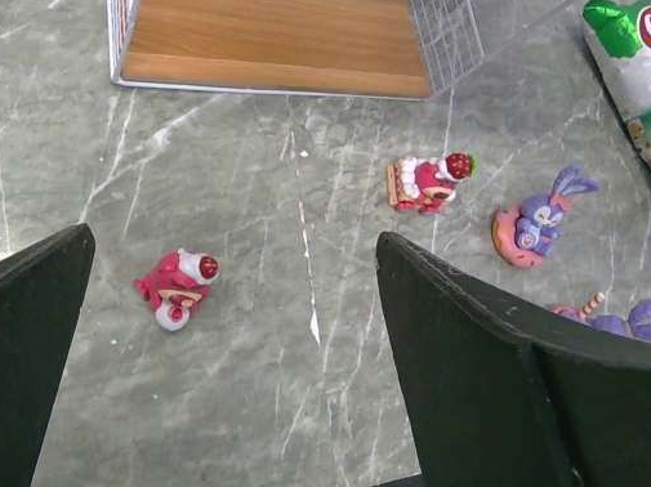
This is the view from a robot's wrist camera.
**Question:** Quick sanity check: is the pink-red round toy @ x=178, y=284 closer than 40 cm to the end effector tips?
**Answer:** yes

